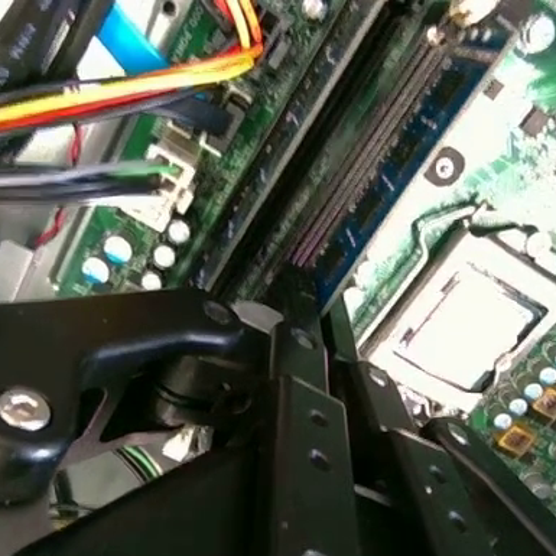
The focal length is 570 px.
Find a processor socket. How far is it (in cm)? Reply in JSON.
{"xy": [483, 303], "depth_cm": 17.7}
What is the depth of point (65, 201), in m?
0.119
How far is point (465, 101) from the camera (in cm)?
13.0
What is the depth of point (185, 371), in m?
0.110
